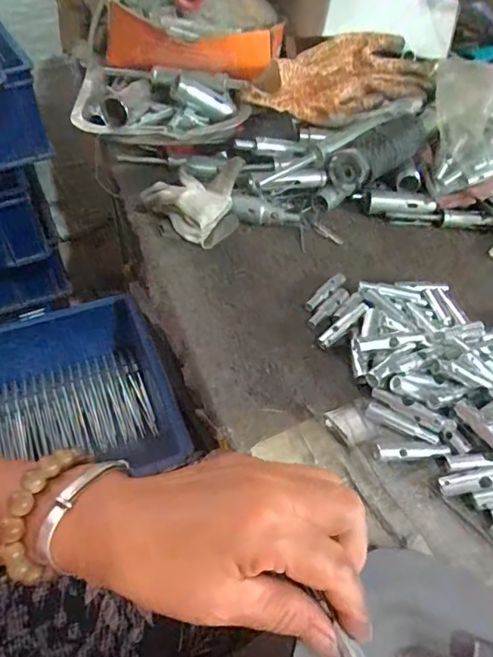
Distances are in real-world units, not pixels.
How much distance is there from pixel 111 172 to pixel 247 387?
1.048 feet

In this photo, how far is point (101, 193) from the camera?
45.73 inches

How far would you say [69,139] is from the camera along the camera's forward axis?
1054 mm

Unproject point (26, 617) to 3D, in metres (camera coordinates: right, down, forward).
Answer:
(-0.167, 0.220, 0.362)

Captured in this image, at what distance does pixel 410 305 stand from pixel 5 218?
624mm

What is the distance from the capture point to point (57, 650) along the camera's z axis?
352 mm

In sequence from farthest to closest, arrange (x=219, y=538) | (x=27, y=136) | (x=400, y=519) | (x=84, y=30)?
(x=27, y=136) > (x=84, y=30) > (x=400, y=519) > (x=219, y=538)

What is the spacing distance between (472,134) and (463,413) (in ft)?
1.055

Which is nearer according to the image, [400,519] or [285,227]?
[400,519]

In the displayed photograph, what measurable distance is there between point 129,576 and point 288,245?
0.323 m

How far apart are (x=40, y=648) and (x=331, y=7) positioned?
66.1 cm

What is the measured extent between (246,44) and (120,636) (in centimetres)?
55.8

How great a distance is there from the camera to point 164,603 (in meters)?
0.219

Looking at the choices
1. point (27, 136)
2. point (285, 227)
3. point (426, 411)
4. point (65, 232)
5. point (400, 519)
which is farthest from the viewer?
point (65, 232)

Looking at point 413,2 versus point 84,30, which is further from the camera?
point 84,30

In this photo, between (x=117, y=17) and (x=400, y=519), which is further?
(x=117, y=17)

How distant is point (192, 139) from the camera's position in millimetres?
502

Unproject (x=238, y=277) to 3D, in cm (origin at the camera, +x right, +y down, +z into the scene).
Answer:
(-0.7, -4.6, 43.6)

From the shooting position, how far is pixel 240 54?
516 millimetres

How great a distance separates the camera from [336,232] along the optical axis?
1.615 ft

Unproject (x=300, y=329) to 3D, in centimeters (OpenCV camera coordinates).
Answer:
(4.4, 0.1, 39.5)

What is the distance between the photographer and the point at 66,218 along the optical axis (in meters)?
1.198

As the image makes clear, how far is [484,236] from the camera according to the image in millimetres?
499
